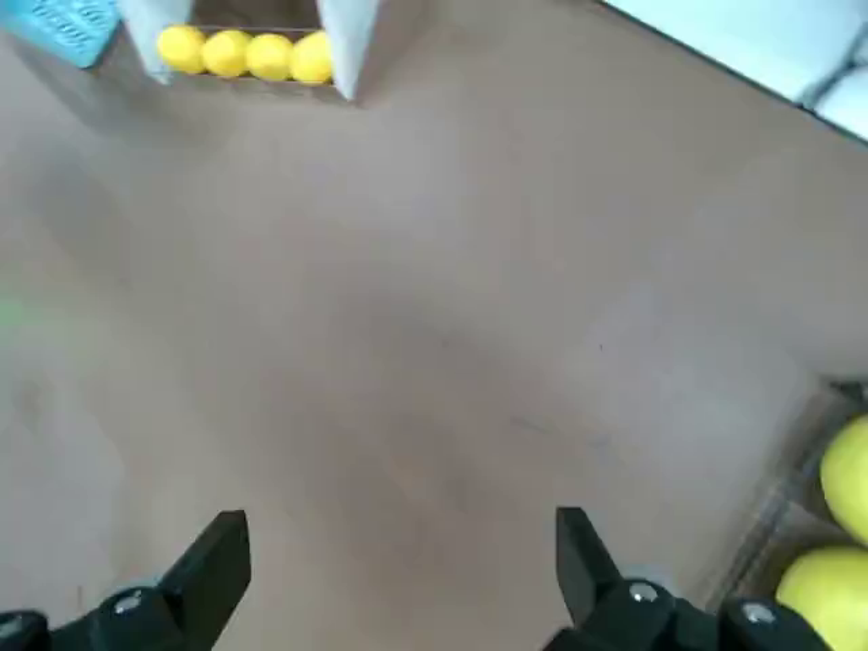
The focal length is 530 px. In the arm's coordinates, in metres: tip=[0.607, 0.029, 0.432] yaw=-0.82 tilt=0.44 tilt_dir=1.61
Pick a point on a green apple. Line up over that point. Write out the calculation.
Green apple: pixel (823, 586)
Going straight down, the gripper lands at: (565, 442)
Error right in the picture ≈ 0.192 m
Error up in the picture ≈ -0.100 m
Picture right, in the arm's axes = (cos(yaw), sin(yaw)) = (cos(-0.82), sin(-0.82)) = (0.682, -0.731)
Picture up, in the arm's axes = (-sin(yaw), cos(yaw)) = (0.731, 0.682)
Move = error right × picture right + error up × picture up = 0.192 × (0.682, -0.731) + (-0.100) × (0.731, 0.682) = (0.058, -0.209) m
Target = tip + move = (0.607, 0.029) + (0.058, -0.209) = (0.665, -0.180) m
Distance to move = √(0.058² + (-0.209)²) = 0.217 m
Lined up already (within 0.02 m)? 0.217 ≥ 0.02, so no
